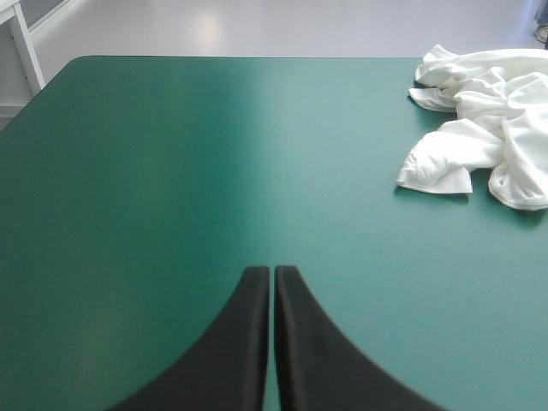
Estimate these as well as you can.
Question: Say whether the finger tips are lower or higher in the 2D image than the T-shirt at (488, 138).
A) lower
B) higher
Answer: A

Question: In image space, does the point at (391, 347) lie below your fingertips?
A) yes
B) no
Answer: A

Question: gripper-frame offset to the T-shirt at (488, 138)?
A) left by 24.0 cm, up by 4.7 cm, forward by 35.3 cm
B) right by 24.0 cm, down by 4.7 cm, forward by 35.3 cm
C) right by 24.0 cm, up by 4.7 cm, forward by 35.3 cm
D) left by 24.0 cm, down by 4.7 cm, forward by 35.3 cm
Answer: B

